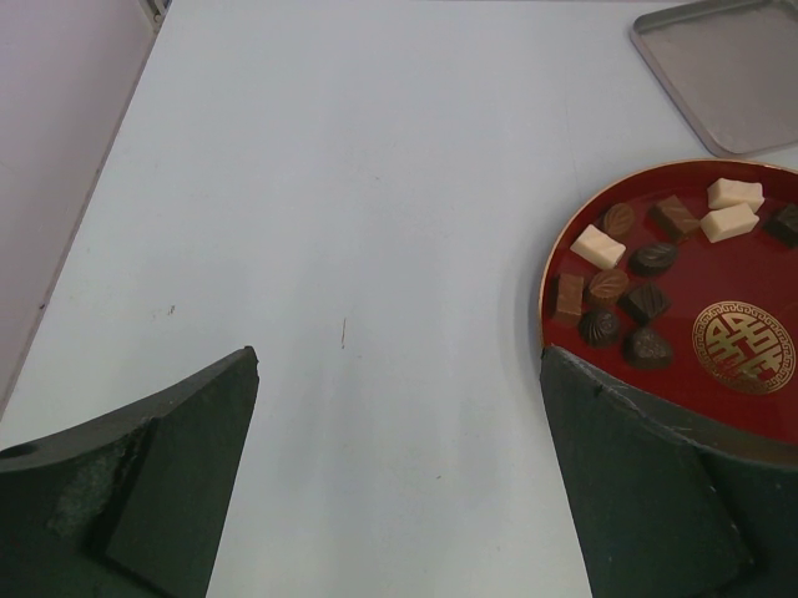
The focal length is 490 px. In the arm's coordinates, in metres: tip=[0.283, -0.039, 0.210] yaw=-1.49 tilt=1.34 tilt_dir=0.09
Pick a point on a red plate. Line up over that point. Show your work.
Red plate: pixel (730, 289)
Spot straight below the gripper: (414, 460)
Gap right in the image ~ 0.240 m
Gap up in the image ~ 0.120 m
Image right, in the arm's axes = (cos(yaw), sin(yaw)) = (cos(-1.49), sin(-1.49)) = (0.081, -0.997)
Image up, in the arm's axes = (-sin(yaw), cos(yaw)) = (0.997, 0.081)
Move = gap right * image right + gap up * image up = 0.240 * (0.081, -0.997) + 0.120 * (0.997, 0.081) = (0.139, -0.230) m
Goal = tip + move = (0.283, -0.039) + (0.139, -0.230) = (0.422, -0.269) m
Length of the move = sqrt(0.139**2 + (-0.230)**2) = 0.269 m
Lined up before the move (within 0.02 m)? 0.269 >= 0.02, so no
